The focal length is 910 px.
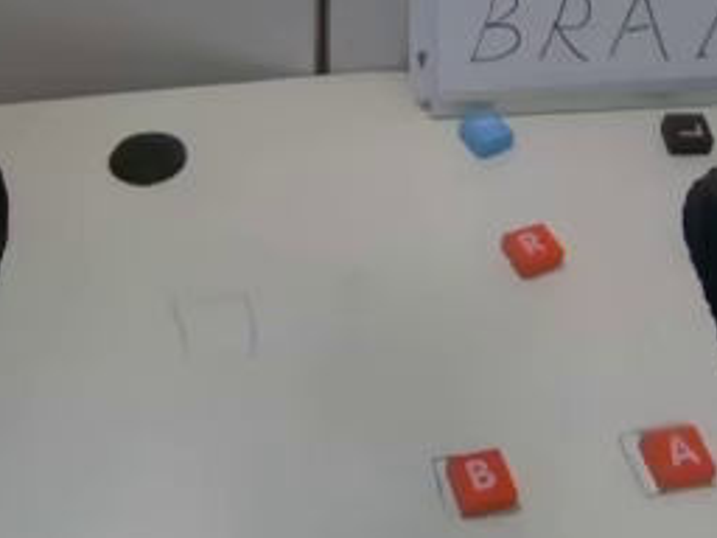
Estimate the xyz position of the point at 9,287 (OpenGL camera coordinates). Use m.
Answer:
(-0.234, -0.012, -0.585)

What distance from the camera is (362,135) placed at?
69.5 centimetres

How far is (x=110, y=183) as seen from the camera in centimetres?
65.3

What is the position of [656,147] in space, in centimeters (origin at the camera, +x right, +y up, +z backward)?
(22.1, 9.2, -70.0)

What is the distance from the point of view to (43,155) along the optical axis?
26.31 inches

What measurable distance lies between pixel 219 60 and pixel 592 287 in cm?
33.8

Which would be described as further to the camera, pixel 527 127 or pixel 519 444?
pixel 527 127

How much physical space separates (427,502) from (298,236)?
20.7 centimetres

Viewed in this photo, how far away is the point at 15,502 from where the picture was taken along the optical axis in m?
0.489

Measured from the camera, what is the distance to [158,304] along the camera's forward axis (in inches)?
22.95

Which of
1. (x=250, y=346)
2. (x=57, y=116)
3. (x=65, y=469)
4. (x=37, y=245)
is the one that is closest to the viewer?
(x=65, y=469)

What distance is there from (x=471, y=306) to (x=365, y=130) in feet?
0.595

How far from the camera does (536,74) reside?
710 millimetres

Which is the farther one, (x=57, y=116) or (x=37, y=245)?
(x=57, y=116)

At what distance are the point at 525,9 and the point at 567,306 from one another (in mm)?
240

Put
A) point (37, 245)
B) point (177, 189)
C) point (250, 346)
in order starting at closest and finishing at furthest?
point (250, 346) < point (37, 245) < point (177, 189)

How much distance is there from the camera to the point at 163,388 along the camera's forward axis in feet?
1.778

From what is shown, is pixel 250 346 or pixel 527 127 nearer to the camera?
pixel 250 346

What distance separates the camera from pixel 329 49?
28.59 inches

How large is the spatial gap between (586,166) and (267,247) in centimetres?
24.6

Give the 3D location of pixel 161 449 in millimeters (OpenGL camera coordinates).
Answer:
(-115, -104, -517)

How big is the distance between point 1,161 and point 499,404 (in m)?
0.405

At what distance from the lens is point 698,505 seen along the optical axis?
51.5 centimetres
